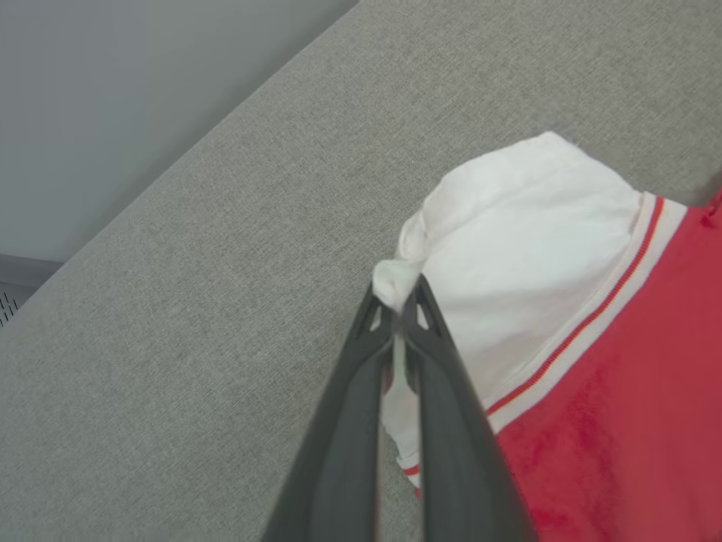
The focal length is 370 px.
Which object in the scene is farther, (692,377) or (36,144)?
(36,144)

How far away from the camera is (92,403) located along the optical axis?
222mm

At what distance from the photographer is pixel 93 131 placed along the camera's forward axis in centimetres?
41.4

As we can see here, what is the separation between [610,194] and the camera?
0.147 meters

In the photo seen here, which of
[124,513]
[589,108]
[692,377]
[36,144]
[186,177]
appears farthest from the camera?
[36,144]

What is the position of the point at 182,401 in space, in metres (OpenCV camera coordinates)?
(-0.096, 0.070, 0.205)

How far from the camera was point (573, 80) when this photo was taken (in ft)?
0.603

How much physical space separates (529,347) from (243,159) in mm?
195

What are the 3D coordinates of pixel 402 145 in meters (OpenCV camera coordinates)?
(0.024, -0.071, 0.202)

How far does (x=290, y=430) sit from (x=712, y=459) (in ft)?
0.612

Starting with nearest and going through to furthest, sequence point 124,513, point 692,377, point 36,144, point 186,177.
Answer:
point 692,377 < point 124,513 < point 186,177 < point 36,144

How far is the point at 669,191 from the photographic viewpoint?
0.162 metres

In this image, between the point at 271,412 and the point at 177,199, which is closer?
the point at 271,412

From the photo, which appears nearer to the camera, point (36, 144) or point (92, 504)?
point (92, 504)

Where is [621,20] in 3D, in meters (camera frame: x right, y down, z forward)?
(0.145, -0.140, 0.184)

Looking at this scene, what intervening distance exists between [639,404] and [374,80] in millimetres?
218

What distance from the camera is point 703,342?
14.7 cm

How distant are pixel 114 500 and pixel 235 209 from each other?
0.574ft

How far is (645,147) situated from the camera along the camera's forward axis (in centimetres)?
16.8

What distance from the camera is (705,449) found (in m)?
0.140

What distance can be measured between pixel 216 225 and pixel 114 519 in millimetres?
171

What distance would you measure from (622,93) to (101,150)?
518 millimetres

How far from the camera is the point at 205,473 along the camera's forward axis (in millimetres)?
195
